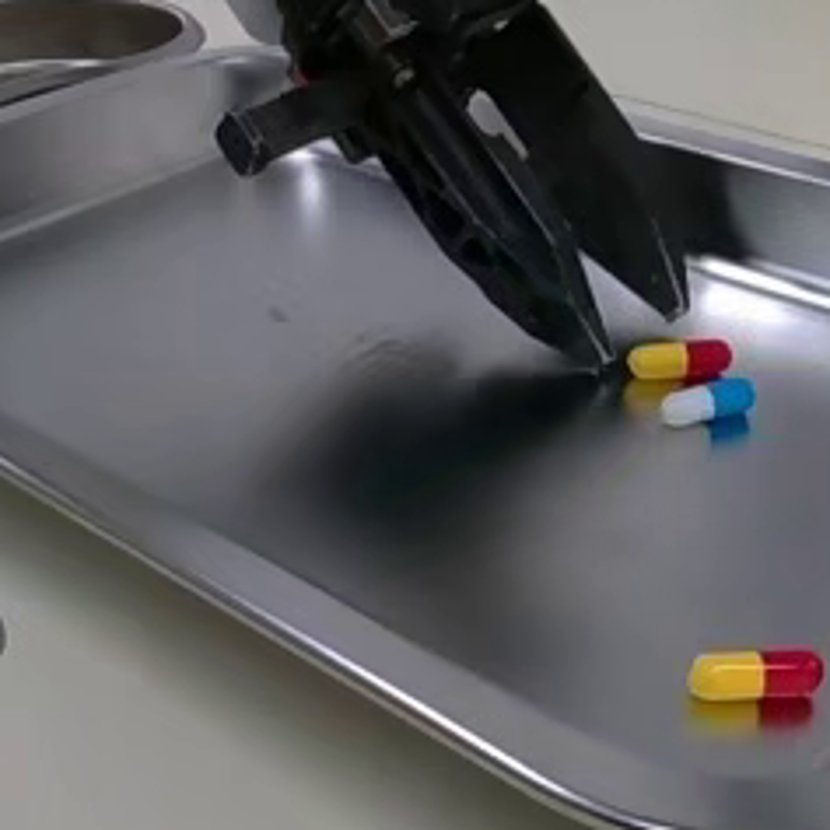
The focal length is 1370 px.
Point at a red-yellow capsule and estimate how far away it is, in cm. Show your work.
Pixel: (726, 677)
Edge pixels: (690, 680), (823, 672)
Size in pixels = √((823 − 690)² + (680 − 672)²) = 133 px
Actual size ≈ 2.1 cm
Distance = focal length × actual size ÷ size in pixels = 1370 × 2.1 ÷ 133 = 21.6 cm
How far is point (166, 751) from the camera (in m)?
0.207
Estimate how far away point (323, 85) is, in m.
0.286
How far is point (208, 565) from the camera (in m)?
0.212
